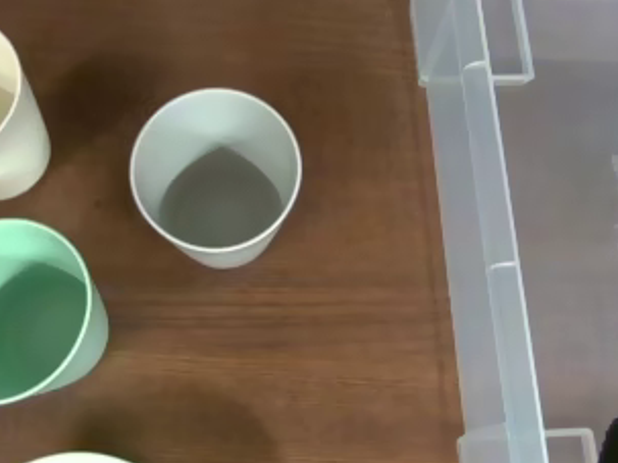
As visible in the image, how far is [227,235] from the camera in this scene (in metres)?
0.37

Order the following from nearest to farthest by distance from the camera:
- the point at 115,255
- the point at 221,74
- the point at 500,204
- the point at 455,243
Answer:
1. the point at 500,204
2. the point at 455,243
3. the point at 115,255
4. the point at 221,74

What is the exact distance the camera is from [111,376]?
348 mm

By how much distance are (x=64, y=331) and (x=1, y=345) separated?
0.105 feet

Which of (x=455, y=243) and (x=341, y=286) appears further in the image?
(x=341, y=286)

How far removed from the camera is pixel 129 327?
356mm

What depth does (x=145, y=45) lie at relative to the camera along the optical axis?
404 mm

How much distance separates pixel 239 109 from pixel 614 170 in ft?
0.76

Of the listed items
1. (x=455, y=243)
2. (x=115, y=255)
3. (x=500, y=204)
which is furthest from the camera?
(x=115, y=255)

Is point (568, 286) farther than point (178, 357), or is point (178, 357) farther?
point (568, 286)

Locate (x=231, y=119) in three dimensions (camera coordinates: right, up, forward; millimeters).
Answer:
(-38, 55, 325)

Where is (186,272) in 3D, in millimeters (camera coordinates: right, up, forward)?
(-68, -23, 366)

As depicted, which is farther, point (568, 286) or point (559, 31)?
point (559, 31)

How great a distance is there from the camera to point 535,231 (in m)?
0.39

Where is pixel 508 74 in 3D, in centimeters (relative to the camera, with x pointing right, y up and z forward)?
(12.4, 9.8, 41.3)

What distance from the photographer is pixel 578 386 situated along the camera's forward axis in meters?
0.36

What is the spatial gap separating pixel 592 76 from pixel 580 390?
19.3 cm

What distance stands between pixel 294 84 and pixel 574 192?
0.584ft

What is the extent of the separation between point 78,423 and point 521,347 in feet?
0.75

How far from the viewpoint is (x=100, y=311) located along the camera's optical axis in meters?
0.30

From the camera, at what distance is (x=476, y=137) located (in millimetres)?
261

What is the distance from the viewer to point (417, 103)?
0.41 meters

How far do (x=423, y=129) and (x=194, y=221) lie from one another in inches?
5.79
